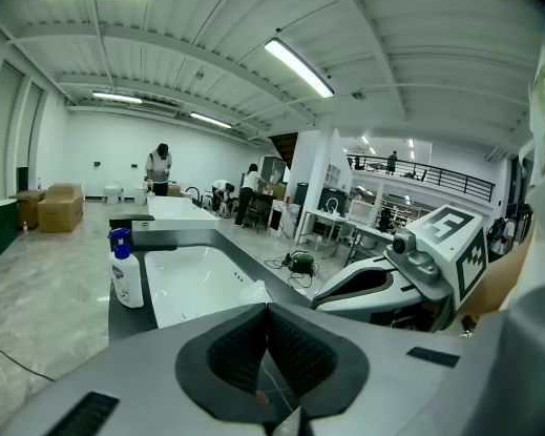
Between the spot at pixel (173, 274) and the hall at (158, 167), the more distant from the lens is the hall at (158, 167).
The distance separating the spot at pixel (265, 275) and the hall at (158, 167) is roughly 9.9 ft.
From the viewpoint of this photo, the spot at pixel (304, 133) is 13.6 ft away.
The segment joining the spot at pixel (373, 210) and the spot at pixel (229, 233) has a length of 10.3 ft.
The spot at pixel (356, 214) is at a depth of 10.6 ft.
